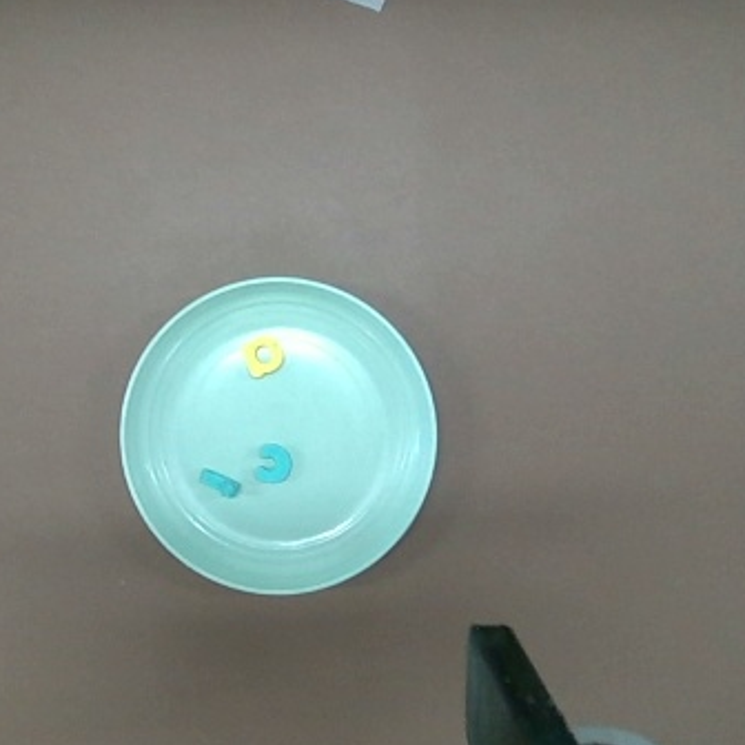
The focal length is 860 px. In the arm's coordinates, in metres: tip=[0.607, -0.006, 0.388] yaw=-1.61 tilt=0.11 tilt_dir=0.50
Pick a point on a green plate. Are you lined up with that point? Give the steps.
Green plate: pixel (276, 411)
Going straight down, the gripper lands at: (290, 418)
Gap right in the picture ≈ -0.009 m
Gap up in the picture ≈ 0.006 m
Picture right, in the arm's axes = (cos(yaw), sin(yaw)) = (cos(-1.61), sin(-1.61)) = (-0.039, -0.999)
Picture up, in the arm's axes = (-sin(yaw), cos(yaw)) = (0.999, -0.039)
Move = gap right * picture right + gap up * picture up = -0.009 * (-0.039, -0.999) + 0.006 * (0.999, -0.039) = (0.006, 0.009) m
Target = tip + move = (0.607, -0.006) + (0.006, 0.009) = (0.613, 0.003) m
Length of the move = sqrt(0.006^2 + 0.009^2) = 0.011 m
Lined up (within 0.02 m)? 0.011 < 0.02, so yes
